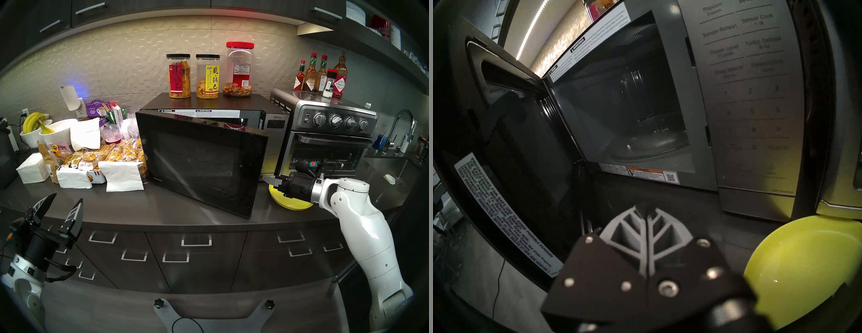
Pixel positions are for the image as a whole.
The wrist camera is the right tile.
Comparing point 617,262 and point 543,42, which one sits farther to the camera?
point 543,42

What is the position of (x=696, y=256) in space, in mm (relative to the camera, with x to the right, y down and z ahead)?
(22, 39, 65)

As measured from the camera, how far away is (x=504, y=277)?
1269 millimetres

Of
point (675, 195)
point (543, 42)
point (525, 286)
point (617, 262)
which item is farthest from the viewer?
point (525, 286)

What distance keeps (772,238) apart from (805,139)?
0.108 metres

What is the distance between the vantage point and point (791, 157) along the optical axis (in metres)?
0.129

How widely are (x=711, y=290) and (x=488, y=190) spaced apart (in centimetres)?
11.7

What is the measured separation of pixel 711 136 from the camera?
0.167 meters

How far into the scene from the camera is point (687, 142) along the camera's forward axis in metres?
0.336

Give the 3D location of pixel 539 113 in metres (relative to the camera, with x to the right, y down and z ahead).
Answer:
(-0.263, -0.123, 0.378)

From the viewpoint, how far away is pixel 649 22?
181 mm

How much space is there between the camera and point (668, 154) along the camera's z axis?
33.0cm

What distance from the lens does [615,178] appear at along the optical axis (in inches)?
16.98

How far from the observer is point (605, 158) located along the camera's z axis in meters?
0.447

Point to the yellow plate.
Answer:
(803, 268)

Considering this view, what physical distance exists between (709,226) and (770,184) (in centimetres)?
10.1

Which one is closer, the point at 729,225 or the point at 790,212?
the point at 790,212

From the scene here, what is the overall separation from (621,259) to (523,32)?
0.995m
